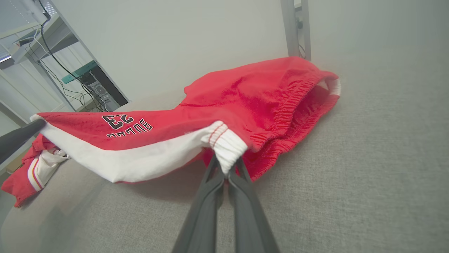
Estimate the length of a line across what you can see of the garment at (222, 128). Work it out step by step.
True size: about 29.1 cm
Endpoints: (75, 160), (334, 104)
Apparent size = sqrt((334 - 75)^2 + (160 - 104)^2) = 265 px
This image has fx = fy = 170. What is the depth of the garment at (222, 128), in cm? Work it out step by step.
Depth = focal length * true size / apparent size = 170 * 29.1 / 265 = 18.7 cm
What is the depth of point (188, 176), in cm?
20.4
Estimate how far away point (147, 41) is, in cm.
73.9
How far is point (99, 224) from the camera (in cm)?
21.4
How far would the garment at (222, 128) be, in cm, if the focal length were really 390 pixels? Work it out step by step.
Depth = focal length * true size / apparent size = 390 * 29.1 / 265 = 42.8 cm
